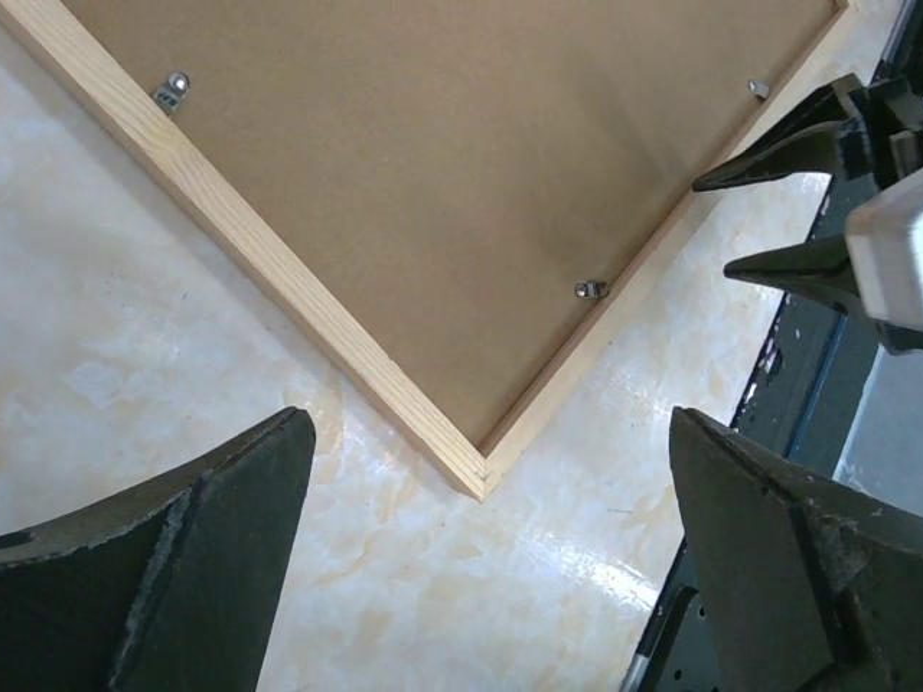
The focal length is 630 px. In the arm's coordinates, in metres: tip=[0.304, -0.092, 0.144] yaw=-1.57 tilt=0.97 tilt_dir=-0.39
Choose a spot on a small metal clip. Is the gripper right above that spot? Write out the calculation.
Small metal clip: at (172, 92)
Spot straight below the gripper: (337, 391)
Error right in the picture ≈ -0.065 m
Error up in the picture ≈ 0.111 m
Picture right, in the arm's axes = (cos(yaw), sin(yaw)) = (cos(-1.57), sin(-1.57)) = (0.001, -1.000)
Picture up, in the arm's axes = (-sin(yaw), cos(yaw)) = (1.000, 0.001)
Move = error right × picture right + error up × picture up = -0.065 × (0.001, -1.000) + 0.111 × (1.000, 0.001) = (0.111, 0.065) m
Goal = tip + move = (0.304, -0.092) + (0.111, 0.065) = (0.415, -0.027) m
Length of the move = √(0.111² + 0.065²) = 0.129 m
Lined up (within 0.02 m)? 0.129 ≥ 0.02, so no
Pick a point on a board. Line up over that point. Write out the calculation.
Board: at (431, 157)
Spot straight below the gripper: (337, 391)
Error right in the picture ≈ 0.042 m
Error up in the picture ≈ 0.106 m
Picture right, in the arm's axes = (cos(yaw), sin(yaw)) = (cos(-1.57), sin(-1.57)) = (0.001, -1.000)
Picture up, in the arm's axes = (-sin(yaw), cos(yaw)) = (1.000, 0.001)
Move = error right × picture right + error up × picture up = 0.042 × (0.001, -1.000) + 0.106 × (1.000, 0.001) = (0.106, -0.042) m
Goal = tip + move = (0.304, -0.092) + (0.106, -0.042) = (0.410, -0.134) m
Length of the move = √(0.106² + (-0.042)²) = 0.114 m
Lined up before the move (within 0.02 m)? 0.114 ≥ 0.02, so no
